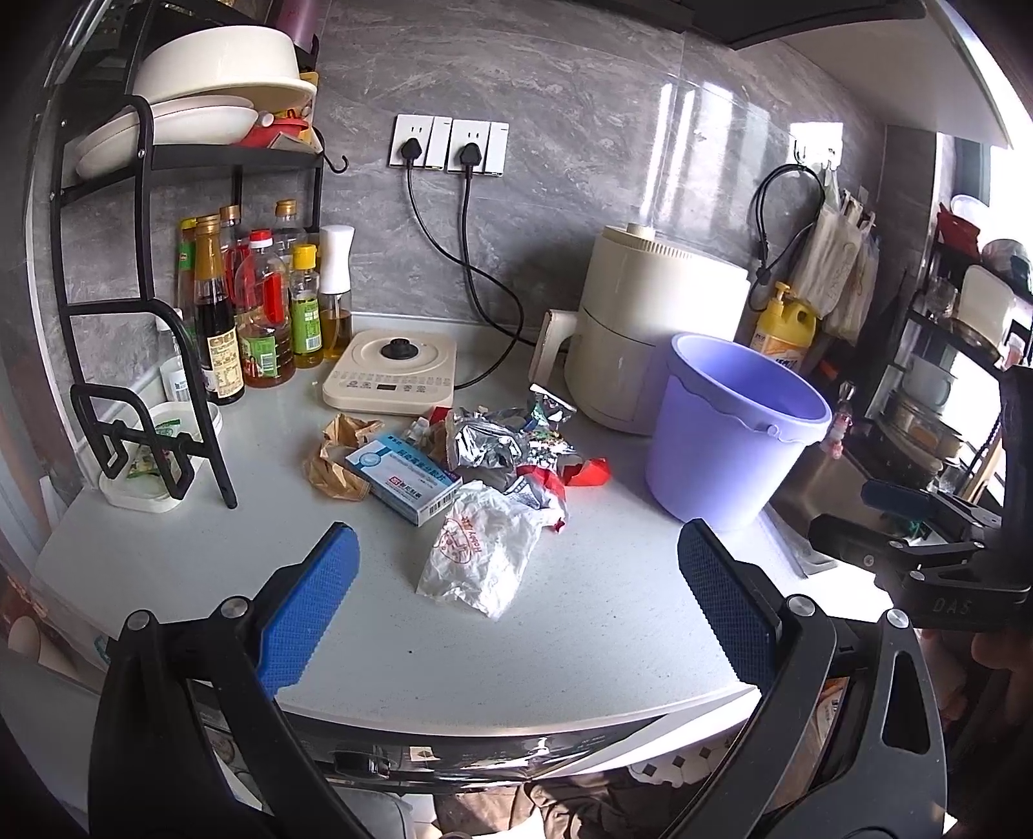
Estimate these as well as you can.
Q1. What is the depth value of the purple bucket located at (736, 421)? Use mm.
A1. Roughly 300 millimeters.

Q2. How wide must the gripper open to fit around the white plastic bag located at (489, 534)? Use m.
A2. Approximately 0.074 meters.

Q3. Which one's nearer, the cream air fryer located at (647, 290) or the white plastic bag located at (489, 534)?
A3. Pretty sure it's the white plastic bag.

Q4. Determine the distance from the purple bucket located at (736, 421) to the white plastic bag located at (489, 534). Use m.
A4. Best guess: 0.229 meters.

